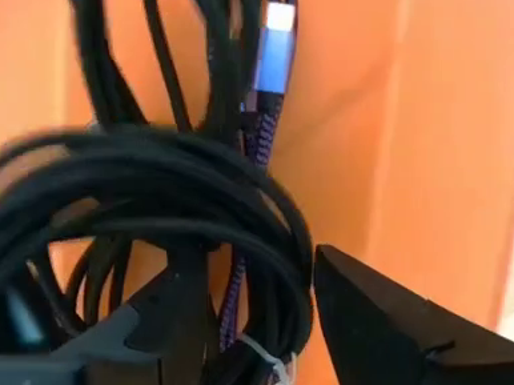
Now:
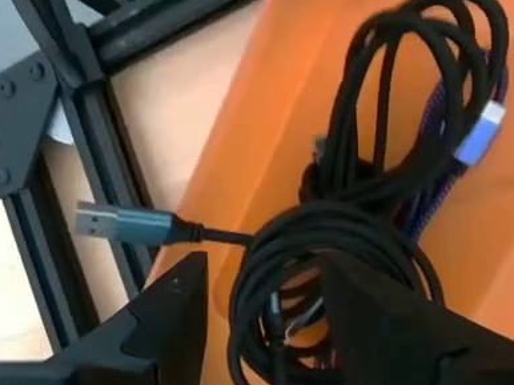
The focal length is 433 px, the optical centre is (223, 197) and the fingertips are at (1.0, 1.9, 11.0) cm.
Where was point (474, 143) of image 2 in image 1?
[273, 64]
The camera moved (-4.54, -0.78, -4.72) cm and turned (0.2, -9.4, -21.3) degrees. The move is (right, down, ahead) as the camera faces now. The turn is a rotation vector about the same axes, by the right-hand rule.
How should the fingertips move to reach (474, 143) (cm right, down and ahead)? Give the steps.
In image 1: (273, 64)
Lens distortion: small
Without the rotation = (273, 64) rotated by (-0.2, 9.4, 21.3) degrees = (393, 102)
Parallax in x = 393 - 474 = -81 px
Pixels from centre = 393 - 223 = 170 px
Depth = (focal length * move right - pixels from centre * move ahead) / parallax = (433 * (-4.54) - 170 * (-4.72)) / (-81) = (-1965.82 - (-802.4)) / (-81) = -1163.42 / (-81) = 14.4 cm
Right of the camera = (x - centre x) * depth / focal length = (474 - 223) * 14.4 / 433 = 8.3 cm
Down from the camera = (y - centre y) * depth / focal length = (143 - 197) * 14.4 / 433 = -1.8 cm
Offset = (right, down, depth) - fingertips = (8.3, -1.8, 14.4) - (1.0, 1.9, 11.0) = (7.3, -3.7, 3.4) cm
Is that point where the fingertips would close? no
